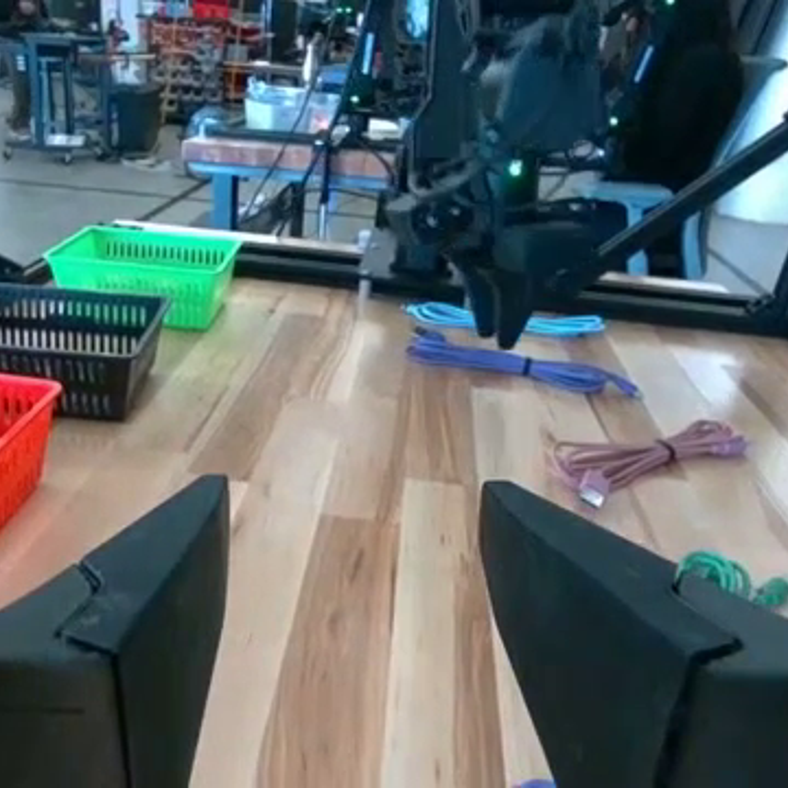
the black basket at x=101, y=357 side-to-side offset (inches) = left 5.2
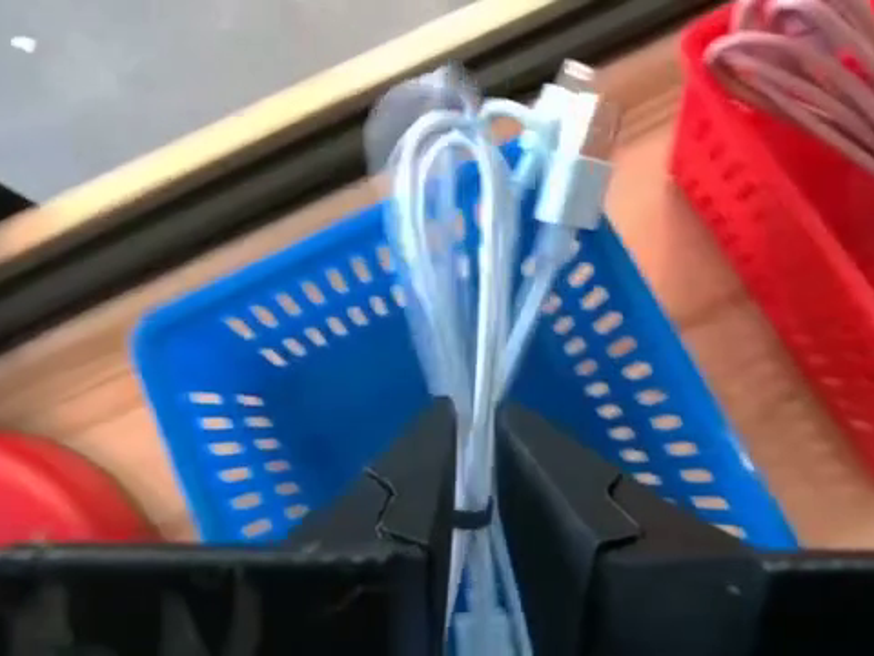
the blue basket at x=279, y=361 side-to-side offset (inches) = left 2.0
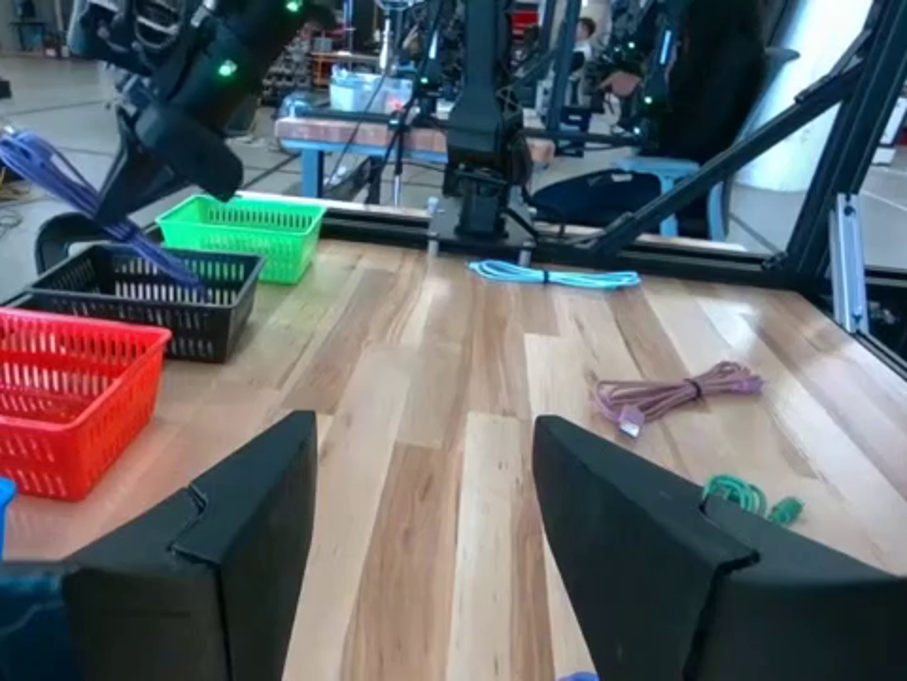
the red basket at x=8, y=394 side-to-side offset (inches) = left 10.0
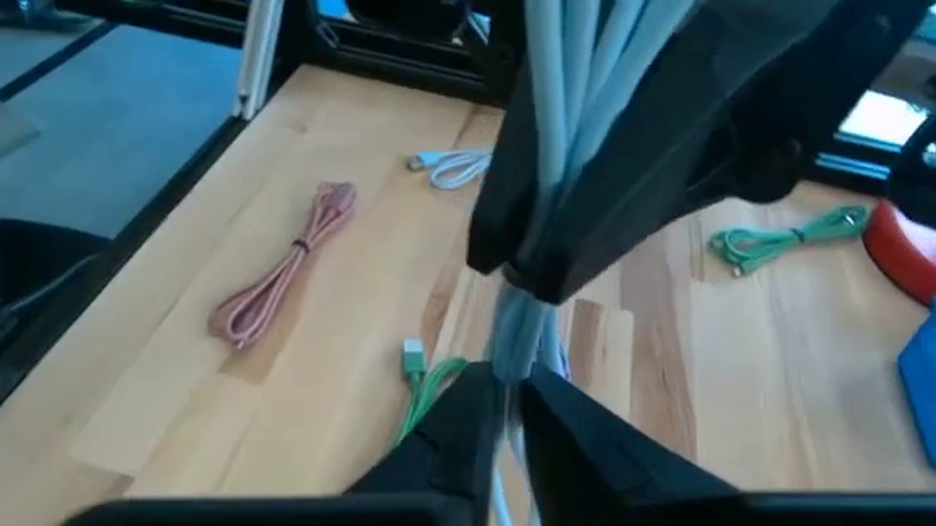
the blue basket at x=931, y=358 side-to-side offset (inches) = right 11.9
